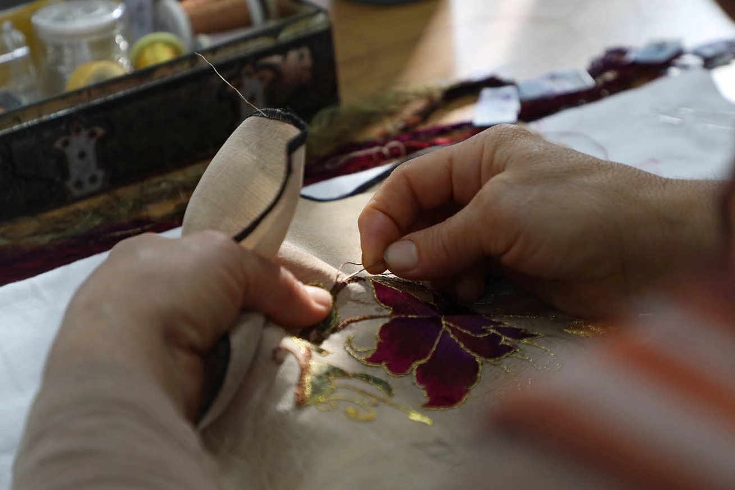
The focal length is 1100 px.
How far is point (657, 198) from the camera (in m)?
0.414
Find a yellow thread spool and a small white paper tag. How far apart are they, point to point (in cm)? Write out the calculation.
Yellow thread spool: at (156, 49), depth ≈ 66.0 cm
Small white paper tag: at (556, 85), depth ≈ 66.8 cm
Difference in the image plane ≈ 24.2 cm
Depth difference = 66.8 - 66.0 = 0.8 cm
Straight-line distance = √(difference in the image plane² + depth difference²) = √(24.2² + 0.8²) = 24.2 cm
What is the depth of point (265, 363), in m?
0.371
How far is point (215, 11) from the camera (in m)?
0.715
